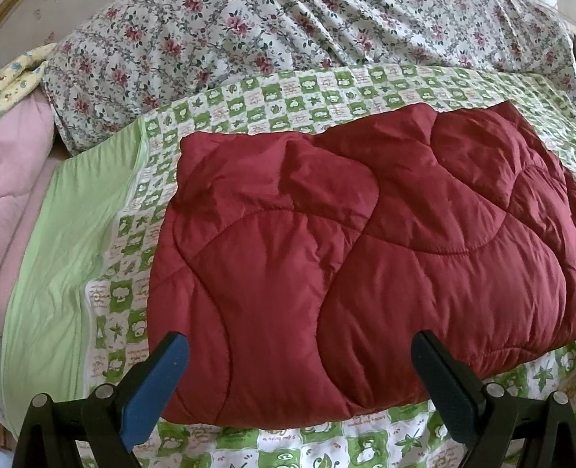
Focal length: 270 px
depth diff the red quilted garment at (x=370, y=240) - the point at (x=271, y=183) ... -5.6 cm
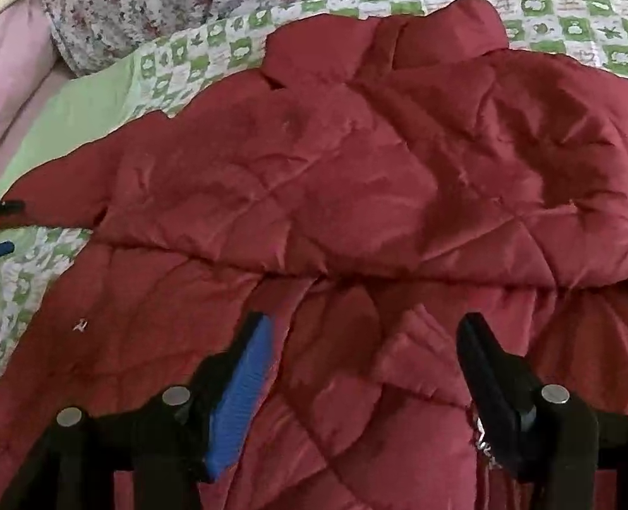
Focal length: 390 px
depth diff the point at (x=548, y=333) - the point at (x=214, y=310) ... -8.3 cm
